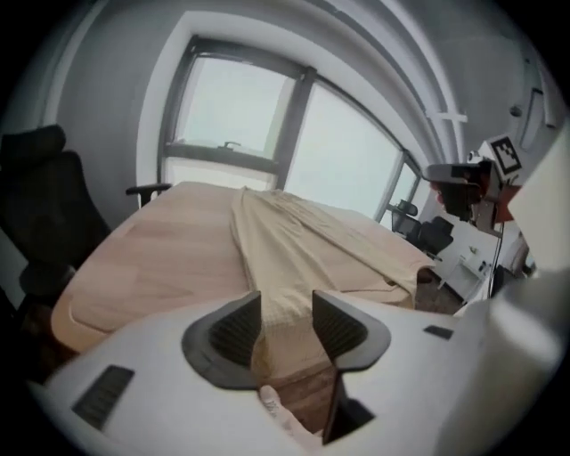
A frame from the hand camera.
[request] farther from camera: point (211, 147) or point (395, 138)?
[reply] point (395, 138)
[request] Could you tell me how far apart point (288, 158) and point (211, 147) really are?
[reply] 57.1 cm
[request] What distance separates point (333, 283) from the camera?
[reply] 23.8 cm
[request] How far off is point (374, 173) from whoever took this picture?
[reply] 144.1 cm
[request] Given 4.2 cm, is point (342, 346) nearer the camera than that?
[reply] nope
